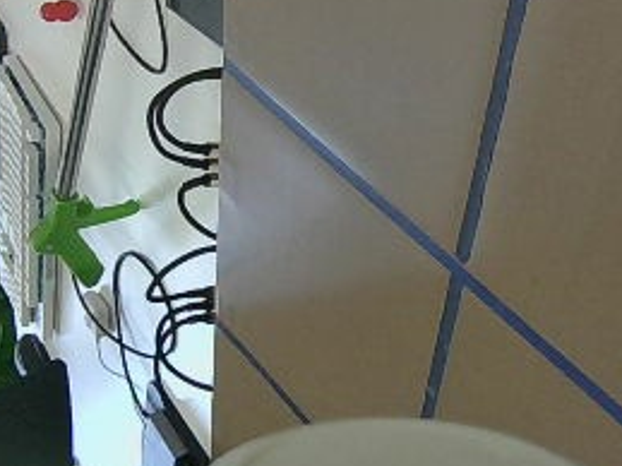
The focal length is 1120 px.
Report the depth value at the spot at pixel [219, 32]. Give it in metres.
Roughly 0.825 metres from the viewpoint.
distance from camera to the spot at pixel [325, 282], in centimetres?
I'd say 72.3 centimetres.
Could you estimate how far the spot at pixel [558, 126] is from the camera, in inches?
The camera is 19.7 inches from the spot at pixel [558, 126].
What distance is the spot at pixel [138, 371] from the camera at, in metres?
1.304 metres.
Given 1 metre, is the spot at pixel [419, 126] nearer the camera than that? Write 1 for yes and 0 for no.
1
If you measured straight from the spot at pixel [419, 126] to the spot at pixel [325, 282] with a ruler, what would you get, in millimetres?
Somewhere around 169 millimetres.
